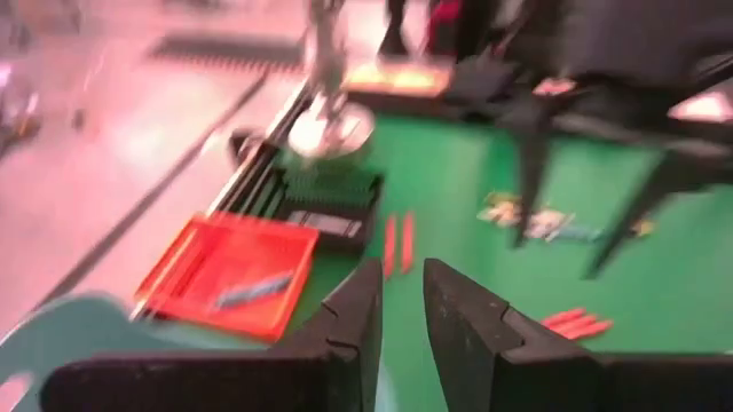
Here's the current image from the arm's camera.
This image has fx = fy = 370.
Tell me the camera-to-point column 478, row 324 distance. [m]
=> Somewhere near 0.07 m.
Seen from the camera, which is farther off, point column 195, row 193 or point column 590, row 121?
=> Point column 195, row 193 is the more distant one.
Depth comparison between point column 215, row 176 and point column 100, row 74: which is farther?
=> Point column 100, row 74.
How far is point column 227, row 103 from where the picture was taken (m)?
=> I'd estimate 2.40 m.
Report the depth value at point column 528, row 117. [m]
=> About 0.21 m.
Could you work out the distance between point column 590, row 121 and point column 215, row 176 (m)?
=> 1.92 m or so.
